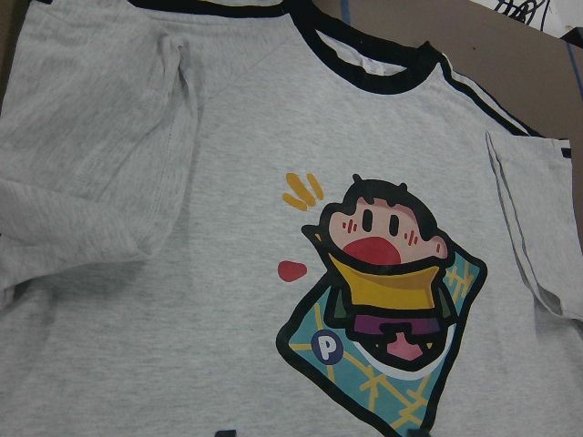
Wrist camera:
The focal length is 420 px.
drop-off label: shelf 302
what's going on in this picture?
a light grey t-shirt with black trim and a cartoon character print is laid out on a brown surface, with its sleeves folded in.
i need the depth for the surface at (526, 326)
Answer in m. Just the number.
0.401
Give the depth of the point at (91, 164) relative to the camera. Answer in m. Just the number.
0.274
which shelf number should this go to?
it should go to shelf 302.
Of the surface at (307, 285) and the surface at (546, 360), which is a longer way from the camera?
surface at (546, 360)
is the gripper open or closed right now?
can't tell, the jaws aren't clearly visible
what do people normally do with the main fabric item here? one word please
wear
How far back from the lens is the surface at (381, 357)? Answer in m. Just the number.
0.322
